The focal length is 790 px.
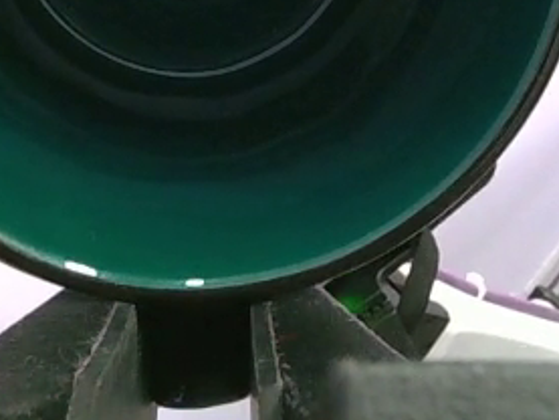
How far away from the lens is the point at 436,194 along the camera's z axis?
0.101 meters

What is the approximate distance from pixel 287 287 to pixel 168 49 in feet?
0.205

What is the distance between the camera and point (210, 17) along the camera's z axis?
0.143m

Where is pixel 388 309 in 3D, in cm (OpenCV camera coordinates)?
(4.8, 4.4, 36.1)

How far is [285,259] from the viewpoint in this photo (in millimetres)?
102

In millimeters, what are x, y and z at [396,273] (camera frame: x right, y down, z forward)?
(55, 29, 383)

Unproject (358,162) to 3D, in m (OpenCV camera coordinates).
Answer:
(0.011, -0.007, 0.115)

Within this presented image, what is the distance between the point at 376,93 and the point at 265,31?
31mm

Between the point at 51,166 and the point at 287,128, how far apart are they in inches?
1.58

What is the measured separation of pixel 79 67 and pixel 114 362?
2.74 inches

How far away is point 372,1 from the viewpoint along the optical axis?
0.441ft

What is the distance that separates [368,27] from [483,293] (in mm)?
353

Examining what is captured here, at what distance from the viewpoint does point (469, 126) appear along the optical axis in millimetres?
104

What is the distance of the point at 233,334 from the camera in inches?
3.56

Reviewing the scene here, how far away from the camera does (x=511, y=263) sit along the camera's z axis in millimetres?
781

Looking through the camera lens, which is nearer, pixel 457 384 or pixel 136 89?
pixel 457 384

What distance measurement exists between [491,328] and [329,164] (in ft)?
1.140

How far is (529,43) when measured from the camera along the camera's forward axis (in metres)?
0.100

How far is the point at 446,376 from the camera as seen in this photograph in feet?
0.118
